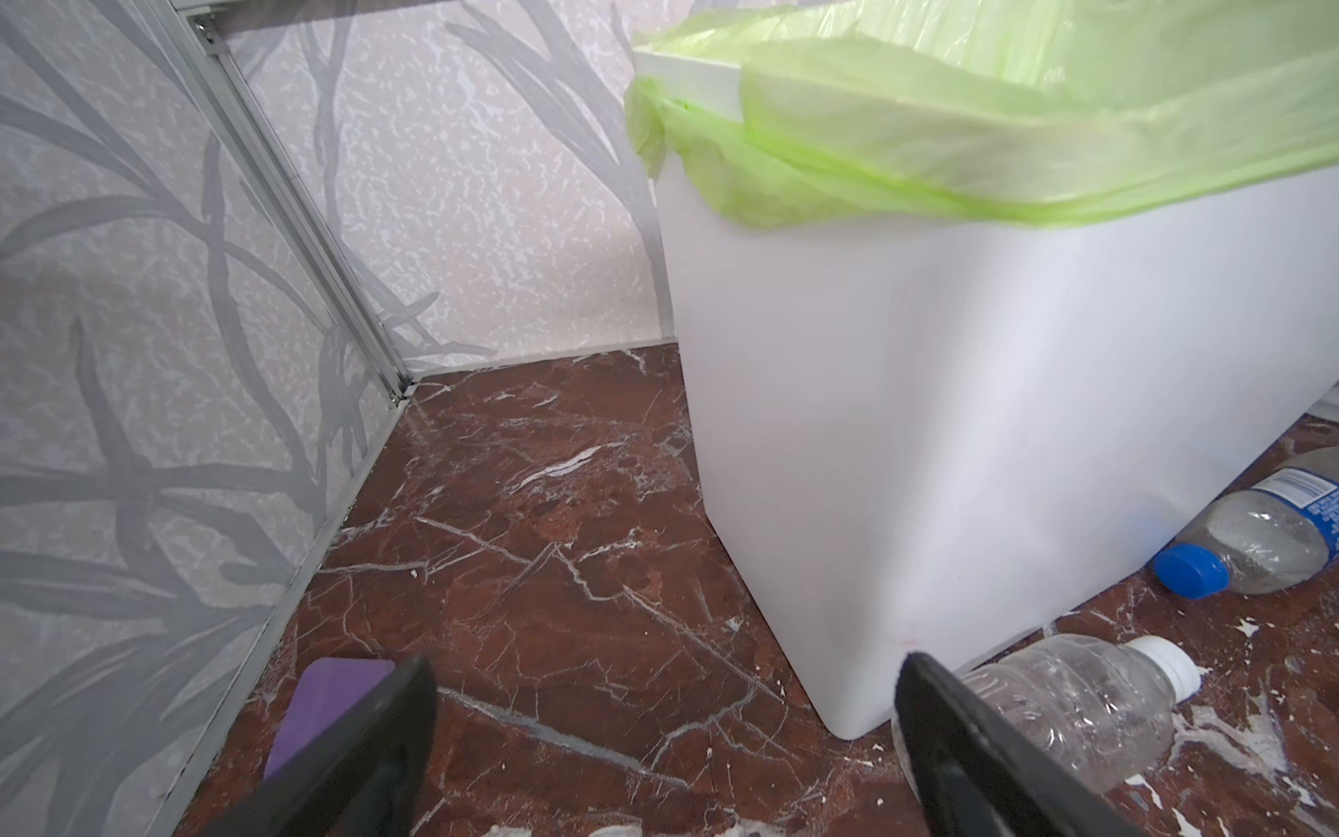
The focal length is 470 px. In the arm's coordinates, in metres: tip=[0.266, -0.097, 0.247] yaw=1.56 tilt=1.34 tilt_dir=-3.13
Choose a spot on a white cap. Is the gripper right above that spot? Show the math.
White cap: pixel (1160, 649)
Where the gripper would land: below the picture
Error right in the picture ≈ 0.259 m
Error up in the picture ≈ 0.079 m
Picture right, in the arm's axes = (cos(yaw), sin(yaw)) = (cos(1.56), sin(1.56)) = (0.011, 1.000)
Picture up, in the arm's axes = (-sin(yaw), cos(yaw)) = (-1.000, 0.011)
Move = error right × picture right + error up × picture up = 0.259 × (0.011, 1.000) + 0.079 × (-1.000, 0.011) = (-0.076, 0.260) m
Goal = tip + move = (0.266, -0.097) + (-0.076, 0.260) = (0.190, 0.163) m
Distance to move = √((-0.076)² + 0.260²) = 0.271 m
Lined up (within 0.02 m)? 0.271 ≥ 0.02, so no
